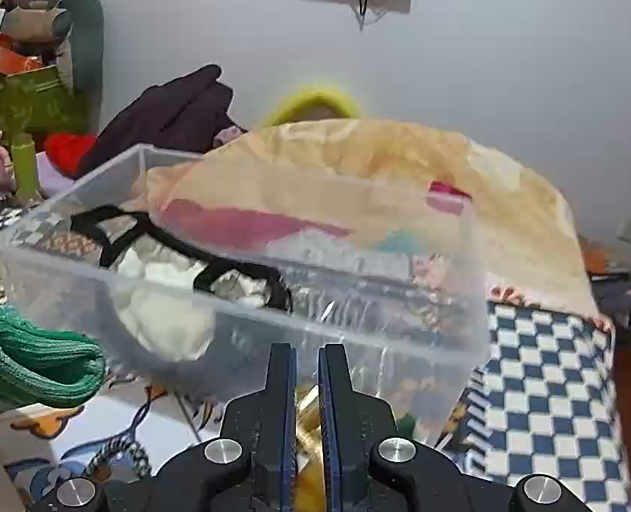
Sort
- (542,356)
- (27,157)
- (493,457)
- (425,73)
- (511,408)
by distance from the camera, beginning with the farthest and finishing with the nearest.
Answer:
(425,73), (27,157), (542,356), (511,408), (493,457)

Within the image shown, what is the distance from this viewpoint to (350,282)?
339 millimetres

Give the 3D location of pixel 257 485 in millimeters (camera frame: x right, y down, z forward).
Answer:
(-10, 40, 75)

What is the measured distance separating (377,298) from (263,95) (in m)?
1.44

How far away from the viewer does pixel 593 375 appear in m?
0.27

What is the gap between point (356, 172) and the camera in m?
0.82

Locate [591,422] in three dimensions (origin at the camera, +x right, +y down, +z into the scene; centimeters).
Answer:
(16.5, 10.0, 23.3)

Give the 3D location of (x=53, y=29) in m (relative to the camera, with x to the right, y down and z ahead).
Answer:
(-0.969, -0.840, 1.402)

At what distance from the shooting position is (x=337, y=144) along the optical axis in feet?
2.80

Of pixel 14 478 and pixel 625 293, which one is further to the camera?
pixel 625 293

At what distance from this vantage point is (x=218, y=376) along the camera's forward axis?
0.22 m

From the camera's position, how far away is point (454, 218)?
0.31 metres

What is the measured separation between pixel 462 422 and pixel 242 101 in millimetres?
1581

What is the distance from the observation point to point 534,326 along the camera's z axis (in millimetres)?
309

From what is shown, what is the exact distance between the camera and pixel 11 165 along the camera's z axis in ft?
3.23

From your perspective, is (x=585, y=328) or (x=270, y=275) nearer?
(x=270, y=275)

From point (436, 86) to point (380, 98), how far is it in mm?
198

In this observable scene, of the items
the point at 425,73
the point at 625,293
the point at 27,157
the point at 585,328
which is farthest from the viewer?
the point at 425,73

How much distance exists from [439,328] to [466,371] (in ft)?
0.39

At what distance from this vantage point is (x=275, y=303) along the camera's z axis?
264 millimetres

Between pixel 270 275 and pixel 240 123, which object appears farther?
pixel 240 123

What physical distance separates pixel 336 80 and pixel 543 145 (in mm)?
765

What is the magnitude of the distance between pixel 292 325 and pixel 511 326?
0.19 meters
